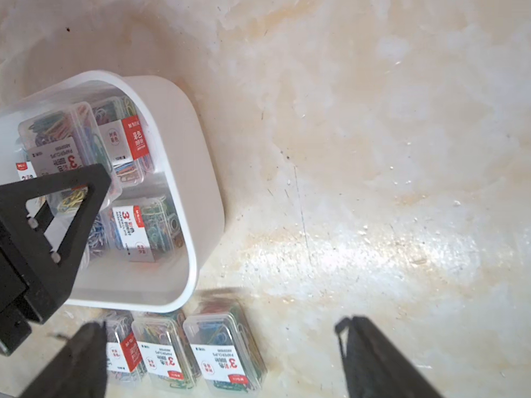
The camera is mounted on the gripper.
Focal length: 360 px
> Relative to the TCP, is the white storage box located at x=118, y=282 off to the right?
No
> how far in front of the tool tip is the white storage box located at x=118, y=282, along the approach
16 centimetres more.
